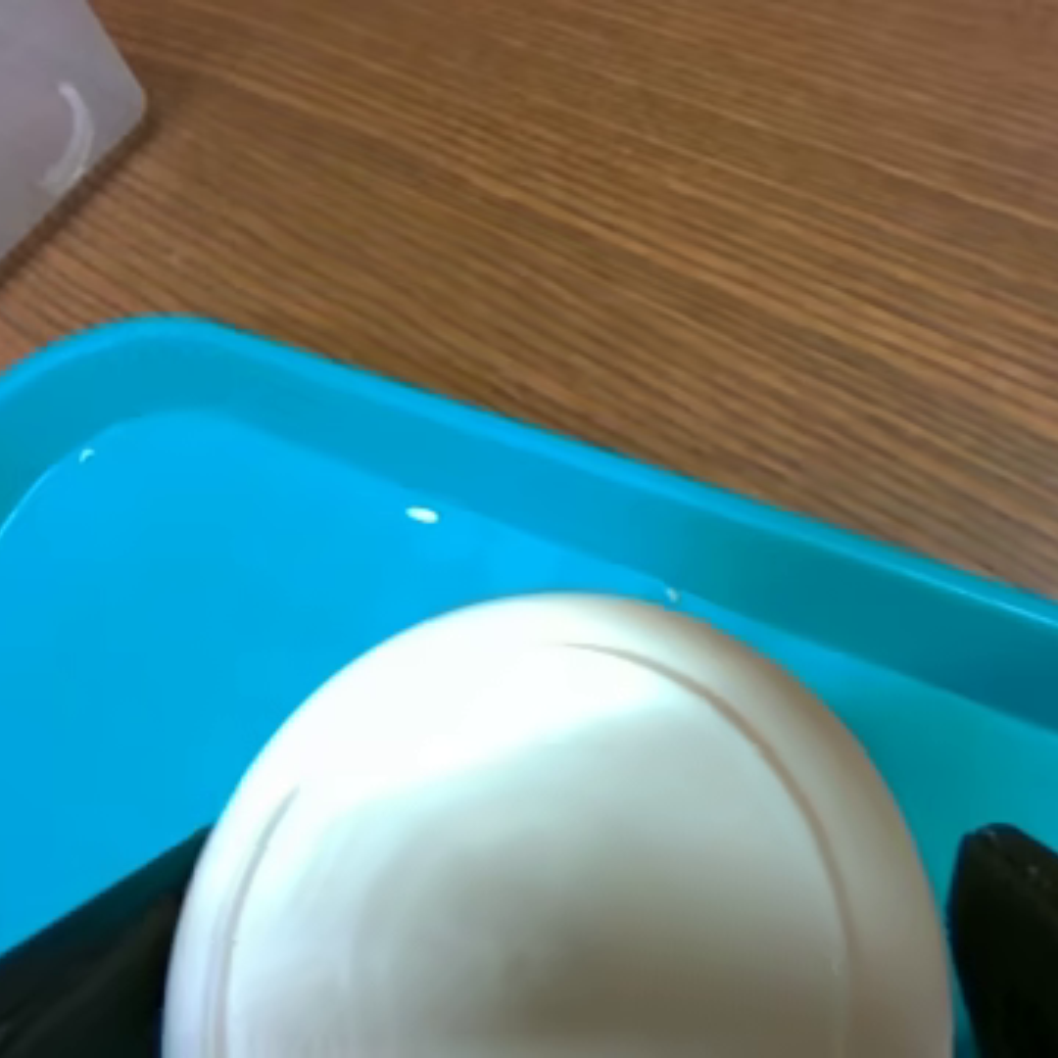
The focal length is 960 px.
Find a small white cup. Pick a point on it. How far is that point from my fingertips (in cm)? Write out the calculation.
Where the fingertips would meet: pixel (606, 874), depth ≈ 9.5 cm
Small white cup: pixel (556, 839), depth ≈ 7.0 cm
Ahead = object depth − fingertip depth = 7.0 − 9.5 = -2.5 cm
Right of the fingertips ≈ -0.4 cm
Down from the fingertips ≈ -1.2 cm
Total distance = √(ahead² + right² + down²) = √((-2.5)² + (-0.4)² + (-1.2)²) = 2.8 cm
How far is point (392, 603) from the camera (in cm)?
17.4
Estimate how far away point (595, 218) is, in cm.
20.7
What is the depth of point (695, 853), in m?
0.069
